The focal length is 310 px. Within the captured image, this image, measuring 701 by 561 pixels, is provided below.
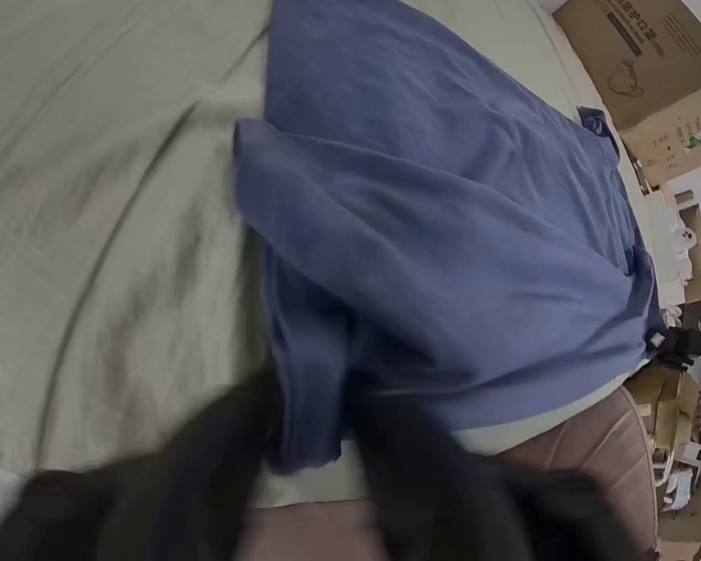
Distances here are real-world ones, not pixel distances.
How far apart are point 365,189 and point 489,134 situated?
14.0 cm

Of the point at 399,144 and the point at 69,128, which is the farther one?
the point at 399,144

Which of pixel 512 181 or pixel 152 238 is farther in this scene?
pixel 512 181

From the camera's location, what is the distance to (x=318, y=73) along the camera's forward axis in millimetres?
157

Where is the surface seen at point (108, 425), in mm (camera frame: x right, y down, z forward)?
(-89, 59, 88)

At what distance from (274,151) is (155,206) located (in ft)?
0.190

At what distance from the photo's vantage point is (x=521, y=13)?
17.36 inches

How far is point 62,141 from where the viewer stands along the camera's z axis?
0.088 metres

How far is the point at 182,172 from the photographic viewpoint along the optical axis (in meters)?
0.115

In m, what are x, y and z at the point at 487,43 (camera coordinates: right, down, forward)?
(0.172, -0.268, 0.278)

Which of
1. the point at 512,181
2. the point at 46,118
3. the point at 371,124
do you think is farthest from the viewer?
the point at 512,181

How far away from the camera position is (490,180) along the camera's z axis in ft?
0.689

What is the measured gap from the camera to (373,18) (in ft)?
0.619

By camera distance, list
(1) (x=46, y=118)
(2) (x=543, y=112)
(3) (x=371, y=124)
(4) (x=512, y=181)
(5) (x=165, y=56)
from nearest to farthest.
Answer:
(1) (x=46, y=118), (5) (x=165, y=56), (3) (x=371, y=124), (4) (x=512, y=181), (2) (x=543, y=112)

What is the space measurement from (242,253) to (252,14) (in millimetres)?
155

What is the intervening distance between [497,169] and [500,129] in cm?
4.5

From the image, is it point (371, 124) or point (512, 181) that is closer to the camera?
point (371, 124)

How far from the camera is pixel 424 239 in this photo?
0.167m

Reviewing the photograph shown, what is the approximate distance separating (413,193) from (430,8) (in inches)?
9.74

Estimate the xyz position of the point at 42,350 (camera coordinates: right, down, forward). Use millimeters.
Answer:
(-114, 31, 78)

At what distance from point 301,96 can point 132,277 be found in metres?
0.125

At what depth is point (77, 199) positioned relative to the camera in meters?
0.091

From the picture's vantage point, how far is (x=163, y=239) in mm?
108
